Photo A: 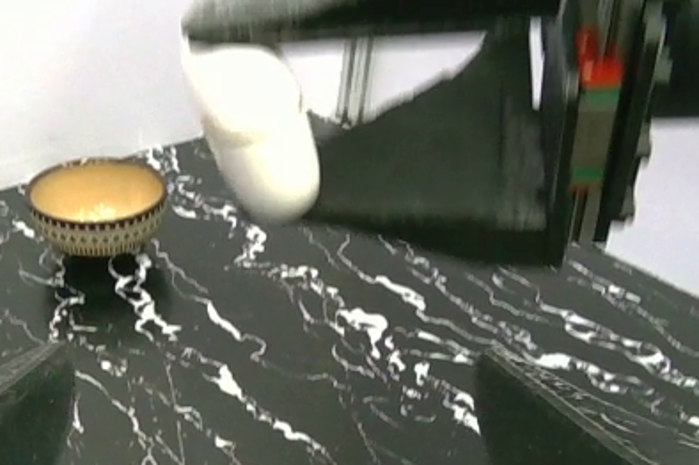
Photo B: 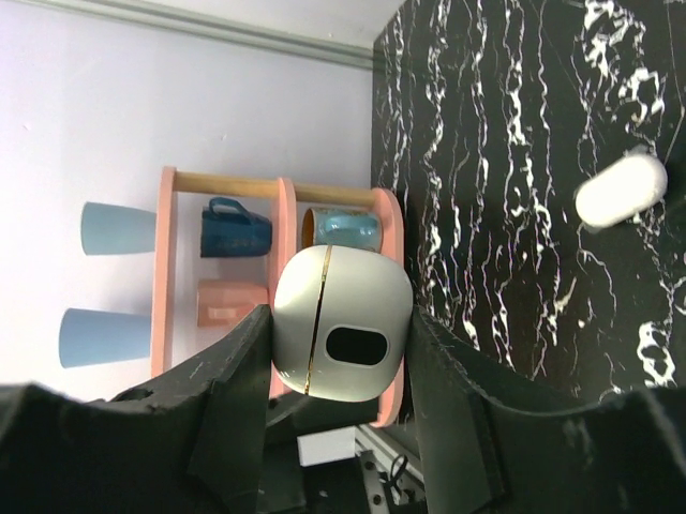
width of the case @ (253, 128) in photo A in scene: 0.024 meters.
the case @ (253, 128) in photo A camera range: 0.149 meters.
